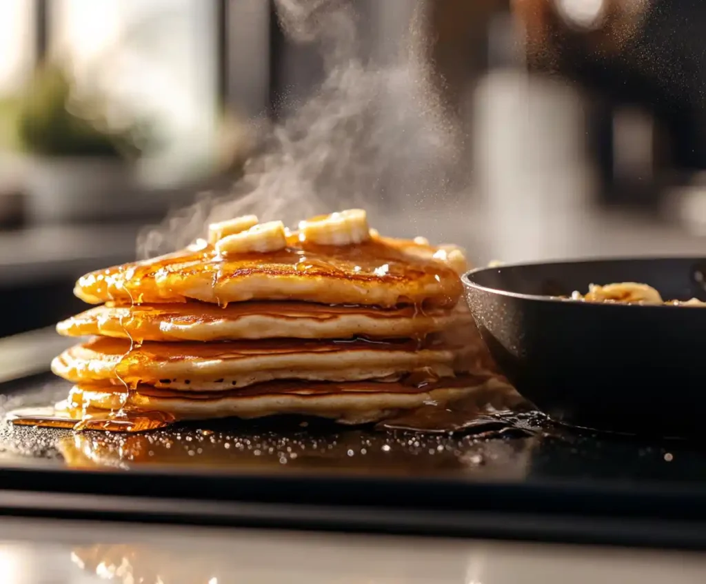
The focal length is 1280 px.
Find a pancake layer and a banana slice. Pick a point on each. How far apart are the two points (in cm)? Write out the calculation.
Pancake layer: at (249, 362), depth ≈ 40.8 cm
Banana slice: at (623, 293), depth ≈ 43.8 cm
Offset across the image ≈ 12.8 cm
Depth offset = 43.8 − 40.8 = 3.0 cm
Straight-line distance = √(offset across the image² + depth offset²) = √(12.8² + 3.0²) = 13.1 cm
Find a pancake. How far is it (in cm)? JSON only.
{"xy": [278, 400], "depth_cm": 40.6}
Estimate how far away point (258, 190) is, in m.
0.551
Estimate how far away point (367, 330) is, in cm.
41.5
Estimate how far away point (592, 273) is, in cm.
47.5
